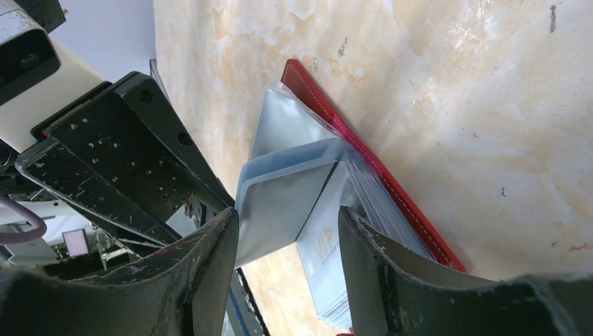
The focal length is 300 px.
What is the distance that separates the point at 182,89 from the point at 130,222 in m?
0.36

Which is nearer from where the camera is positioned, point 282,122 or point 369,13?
point 369,13

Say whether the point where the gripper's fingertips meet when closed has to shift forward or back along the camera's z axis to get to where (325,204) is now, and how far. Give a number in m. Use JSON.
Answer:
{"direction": "forward", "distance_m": 0.025}

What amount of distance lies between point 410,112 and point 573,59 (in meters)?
0.06

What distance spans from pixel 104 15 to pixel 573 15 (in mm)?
700

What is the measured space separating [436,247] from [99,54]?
2.368 feet

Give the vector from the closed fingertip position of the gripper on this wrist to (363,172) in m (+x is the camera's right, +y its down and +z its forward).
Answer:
(0.037, -0.019, 0.002)

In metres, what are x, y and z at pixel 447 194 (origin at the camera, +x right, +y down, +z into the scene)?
(0.062, 0.010, 0.124)

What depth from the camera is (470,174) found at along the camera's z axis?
11.5 cm

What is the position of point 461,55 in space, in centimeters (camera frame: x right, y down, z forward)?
(6.0, -4.2, 10.9)

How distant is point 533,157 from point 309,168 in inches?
3.46

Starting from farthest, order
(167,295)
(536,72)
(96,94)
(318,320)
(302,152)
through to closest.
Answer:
(318,320) > (96,94) > (302,152) > (536,72) > (167,295)

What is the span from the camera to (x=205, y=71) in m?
0.36

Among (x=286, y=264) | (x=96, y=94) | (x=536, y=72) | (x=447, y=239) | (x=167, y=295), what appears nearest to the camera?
(x=167, y=295)

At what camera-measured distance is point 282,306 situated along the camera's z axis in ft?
0.97

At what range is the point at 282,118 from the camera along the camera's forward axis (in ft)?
0.60

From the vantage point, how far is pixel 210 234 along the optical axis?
0.340ft

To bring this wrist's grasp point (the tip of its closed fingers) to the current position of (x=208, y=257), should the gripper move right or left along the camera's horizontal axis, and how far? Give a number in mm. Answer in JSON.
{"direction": "left", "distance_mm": 24}

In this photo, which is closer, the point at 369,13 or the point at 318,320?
the point at 369,13

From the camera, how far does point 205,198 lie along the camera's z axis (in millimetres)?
195

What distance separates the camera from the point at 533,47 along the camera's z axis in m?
0.09

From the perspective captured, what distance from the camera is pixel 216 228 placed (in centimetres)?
11.0

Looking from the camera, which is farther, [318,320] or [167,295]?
[318,320]

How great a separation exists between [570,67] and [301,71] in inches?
5.25

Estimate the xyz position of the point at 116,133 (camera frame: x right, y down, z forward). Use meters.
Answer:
(-0.107, -0.022, 0.178)

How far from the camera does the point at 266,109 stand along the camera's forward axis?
187 mm

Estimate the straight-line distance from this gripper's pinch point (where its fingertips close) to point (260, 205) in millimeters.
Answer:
15
